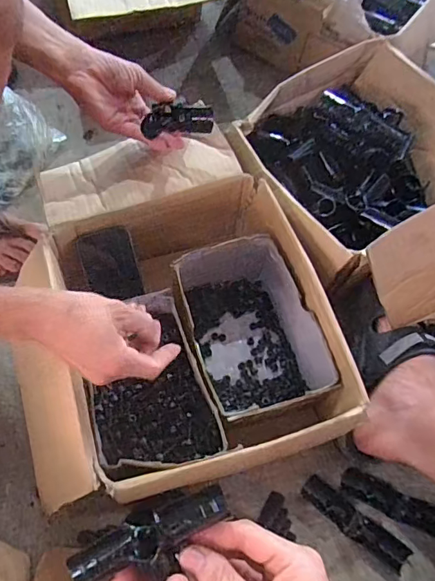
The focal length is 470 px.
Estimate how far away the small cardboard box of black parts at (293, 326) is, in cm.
60.3
